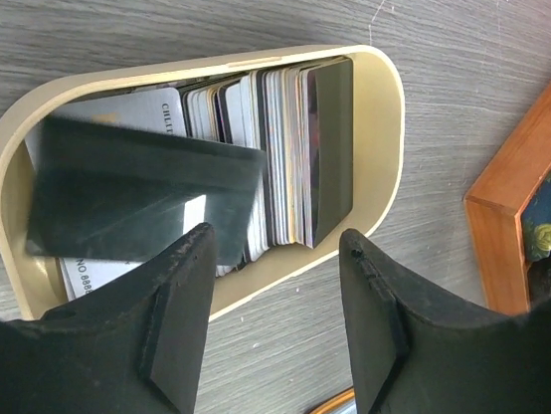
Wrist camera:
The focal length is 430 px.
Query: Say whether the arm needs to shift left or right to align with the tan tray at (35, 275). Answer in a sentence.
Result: To grasp the tan tray at (35, 275), the jaws have to slide left.
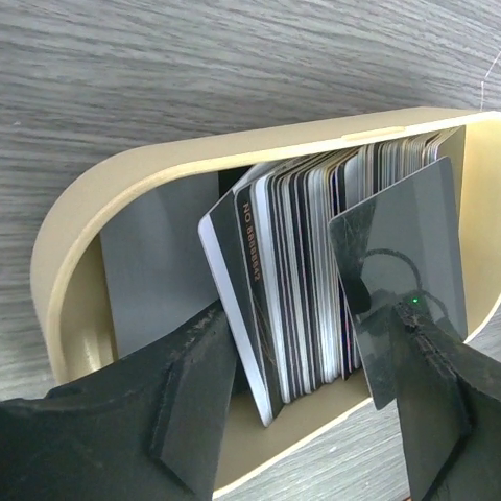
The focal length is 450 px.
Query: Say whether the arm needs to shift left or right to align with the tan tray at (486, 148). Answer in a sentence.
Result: To grasp the tan tray at (486, 148), the jaws have to slide right.
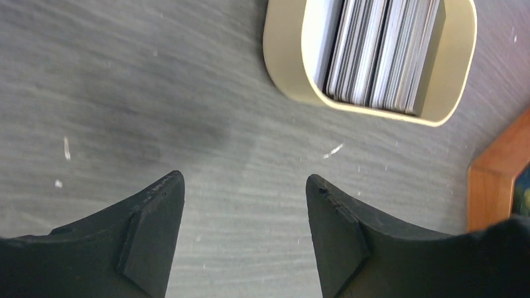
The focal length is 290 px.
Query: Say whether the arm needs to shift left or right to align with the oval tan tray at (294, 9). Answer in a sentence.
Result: To grasp the oval tan tray, the jaws have to slide right.
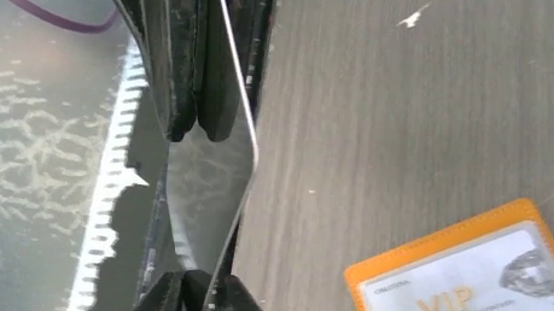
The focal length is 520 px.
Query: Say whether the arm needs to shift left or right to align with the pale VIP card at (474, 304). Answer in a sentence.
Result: To grasp the pale VIP card at (474, 304), the jaws have to slide right.
